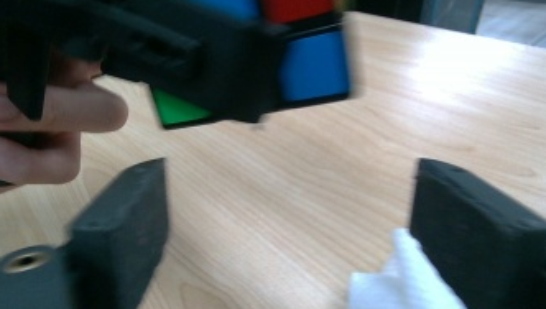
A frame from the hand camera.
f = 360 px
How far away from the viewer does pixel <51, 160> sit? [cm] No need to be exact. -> Estimated at 15 centimetres.
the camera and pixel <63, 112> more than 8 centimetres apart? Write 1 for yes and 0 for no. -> 1
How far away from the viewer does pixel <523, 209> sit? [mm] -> It's roughly 85 millimetres from the lens.
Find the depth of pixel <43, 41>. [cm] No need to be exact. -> 8 centimetres, roughly.
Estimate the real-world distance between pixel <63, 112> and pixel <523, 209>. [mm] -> approx 149 millimetres
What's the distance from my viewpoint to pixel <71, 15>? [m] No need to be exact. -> It's 0.06 metres away.
